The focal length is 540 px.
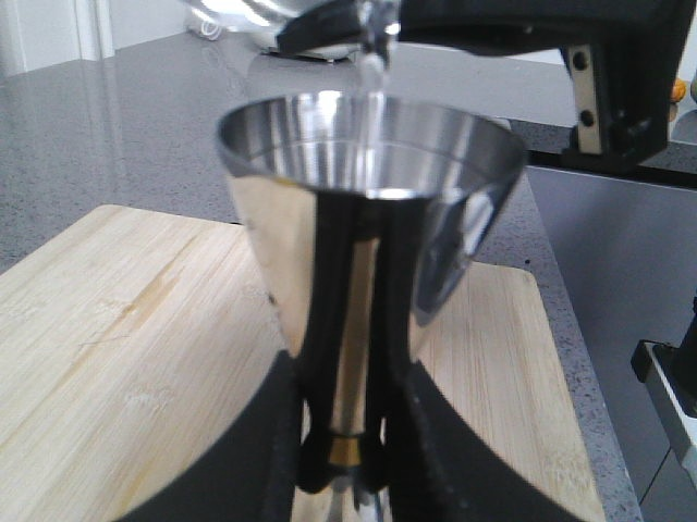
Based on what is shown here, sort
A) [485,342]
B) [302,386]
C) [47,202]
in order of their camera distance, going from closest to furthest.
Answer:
[302,386], [485,342], [47,202]

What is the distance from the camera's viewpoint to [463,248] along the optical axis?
8.0 centimetres

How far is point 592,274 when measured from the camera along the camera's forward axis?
816 mm

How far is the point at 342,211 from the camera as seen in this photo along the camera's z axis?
6.7 cm

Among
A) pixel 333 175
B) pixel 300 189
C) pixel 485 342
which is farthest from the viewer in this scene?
pixel 485 342

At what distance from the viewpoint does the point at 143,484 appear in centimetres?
17.8

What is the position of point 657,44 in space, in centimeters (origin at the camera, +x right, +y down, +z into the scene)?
(7.0, -4.4, 12.4)

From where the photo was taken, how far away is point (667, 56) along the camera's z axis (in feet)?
0.417

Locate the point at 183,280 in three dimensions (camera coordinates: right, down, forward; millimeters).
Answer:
(-87, 22, 282)

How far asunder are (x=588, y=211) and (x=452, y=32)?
72.2 cm

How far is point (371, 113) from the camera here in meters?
0.119

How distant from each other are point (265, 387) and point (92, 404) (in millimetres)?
147

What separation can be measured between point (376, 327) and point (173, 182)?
38.9 centimetres

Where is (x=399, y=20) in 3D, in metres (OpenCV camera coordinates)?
(0.009, -0.040, 0.098)

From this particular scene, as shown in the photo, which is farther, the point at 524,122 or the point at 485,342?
the point at 524,122

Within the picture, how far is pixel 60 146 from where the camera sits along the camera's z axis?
482 millimetres

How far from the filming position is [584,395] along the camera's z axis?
0.865ft

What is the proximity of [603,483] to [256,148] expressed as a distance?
20.4 centimetres

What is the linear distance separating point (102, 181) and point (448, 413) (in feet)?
1.337

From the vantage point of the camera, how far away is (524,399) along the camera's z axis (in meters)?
0.230

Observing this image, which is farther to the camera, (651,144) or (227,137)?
(651,144)

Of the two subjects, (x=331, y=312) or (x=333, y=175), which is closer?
(x=331, y=312)

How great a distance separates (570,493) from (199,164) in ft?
1.278
